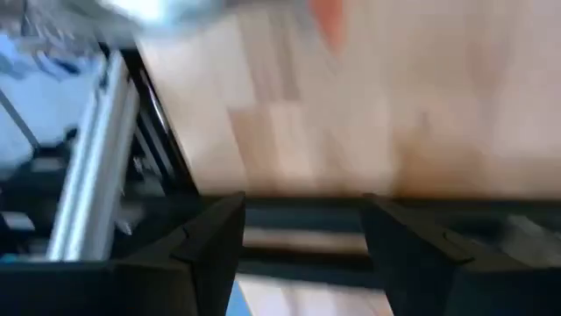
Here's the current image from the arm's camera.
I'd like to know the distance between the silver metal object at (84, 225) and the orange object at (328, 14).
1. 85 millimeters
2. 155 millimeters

2.

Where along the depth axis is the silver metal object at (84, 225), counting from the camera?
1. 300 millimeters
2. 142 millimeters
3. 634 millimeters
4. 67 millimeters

2.

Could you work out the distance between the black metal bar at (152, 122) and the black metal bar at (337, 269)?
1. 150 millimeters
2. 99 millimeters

1.

